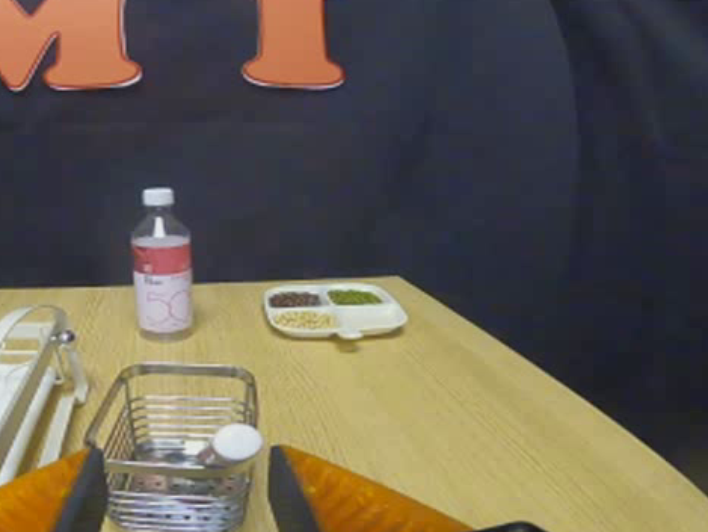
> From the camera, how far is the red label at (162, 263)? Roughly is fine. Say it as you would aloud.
Eighteen inches.
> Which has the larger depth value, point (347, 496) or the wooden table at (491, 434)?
The wooden table at (491, 434).
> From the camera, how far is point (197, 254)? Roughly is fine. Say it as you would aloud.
Twenty-eight inches.
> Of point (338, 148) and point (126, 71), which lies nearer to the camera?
Point (126, 71).
